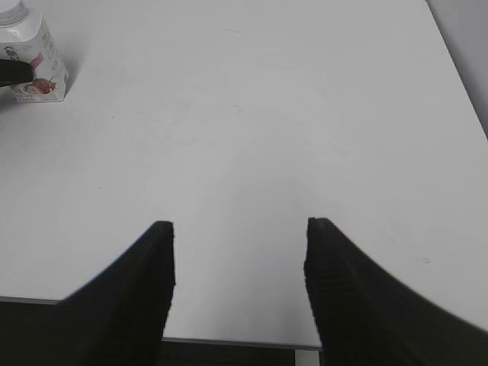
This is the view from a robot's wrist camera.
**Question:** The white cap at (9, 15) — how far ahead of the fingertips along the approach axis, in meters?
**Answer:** 0.295 meters

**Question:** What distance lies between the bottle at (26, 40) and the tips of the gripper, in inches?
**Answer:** 14.4 inches

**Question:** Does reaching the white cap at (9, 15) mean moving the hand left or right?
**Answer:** left

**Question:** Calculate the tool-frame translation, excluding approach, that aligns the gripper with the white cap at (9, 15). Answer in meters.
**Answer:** left by 0.217 meters, up by 0.058 meters

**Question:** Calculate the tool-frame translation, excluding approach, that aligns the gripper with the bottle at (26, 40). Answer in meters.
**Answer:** left by 0.208 meters, up by 0.035 meters

